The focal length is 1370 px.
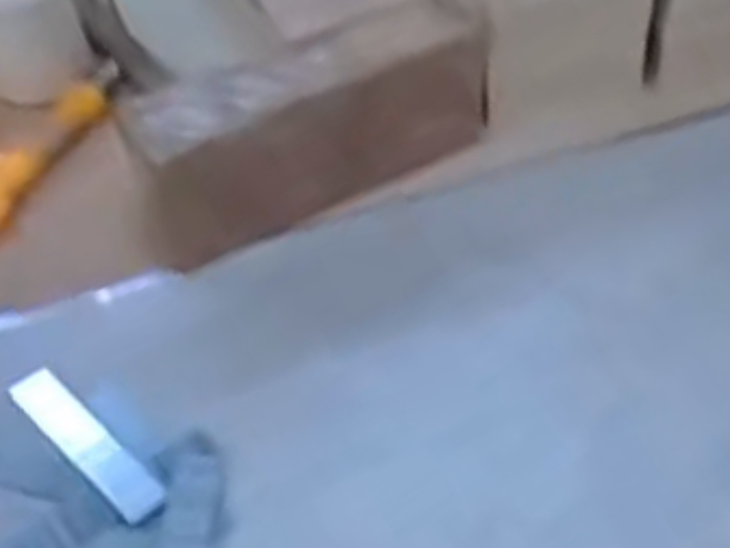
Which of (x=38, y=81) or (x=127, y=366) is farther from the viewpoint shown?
(x=38, y=81)

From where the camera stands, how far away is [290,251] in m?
0.80

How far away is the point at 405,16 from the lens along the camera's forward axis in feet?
2.51

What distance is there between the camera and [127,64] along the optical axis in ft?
2.95

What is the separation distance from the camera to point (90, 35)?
0.89 metres

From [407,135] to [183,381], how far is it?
7.67 inches

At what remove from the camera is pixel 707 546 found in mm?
661

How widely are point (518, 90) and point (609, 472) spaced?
259 millimetres

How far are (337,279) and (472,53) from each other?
0.15m

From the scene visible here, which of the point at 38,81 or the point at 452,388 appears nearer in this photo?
the point at 452,388

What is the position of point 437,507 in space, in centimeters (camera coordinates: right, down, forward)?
(3.7, 11.7, 69.0)

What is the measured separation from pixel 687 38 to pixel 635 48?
0.04 m

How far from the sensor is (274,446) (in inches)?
28.29

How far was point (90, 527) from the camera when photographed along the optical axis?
0.70m

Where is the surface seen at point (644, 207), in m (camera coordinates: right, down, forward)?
(0.168, -0.040, 0.811)

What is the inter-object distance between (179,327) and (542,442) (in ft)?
0.70

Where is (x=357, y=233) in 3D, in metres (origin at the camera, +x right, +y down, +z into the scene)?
(-0.004, -0.024, 0.811)

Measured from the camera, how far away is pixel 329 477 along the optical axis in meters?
0.71

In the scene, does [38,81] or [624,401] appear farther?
[38,81]

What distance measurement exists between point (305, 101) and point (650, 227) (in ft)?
0.71

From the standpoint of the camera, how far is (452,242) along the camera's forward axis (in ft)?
2.63
